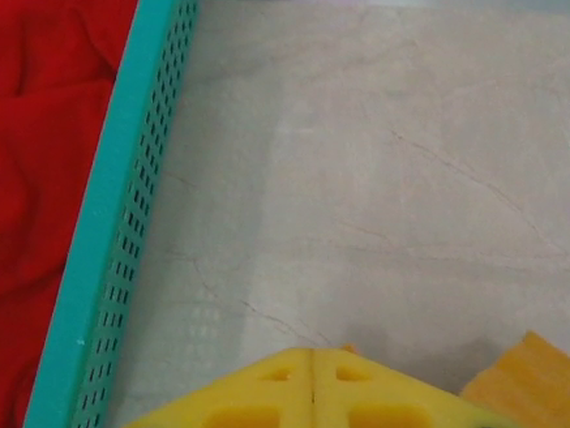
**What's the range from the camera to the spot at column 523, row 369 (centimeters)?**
roughly 22.2 cm

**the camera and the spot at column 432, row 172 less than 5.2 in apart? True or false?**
false

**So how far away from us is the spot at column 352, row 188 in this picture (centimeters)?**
roughly 26.3 cm

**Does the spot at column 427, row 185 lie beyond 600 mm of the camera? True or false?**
false

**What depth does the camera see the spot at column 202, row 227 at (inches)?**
roughly 10.6 in

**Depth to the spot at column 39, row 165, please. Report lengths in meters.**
roughly 0.233 m

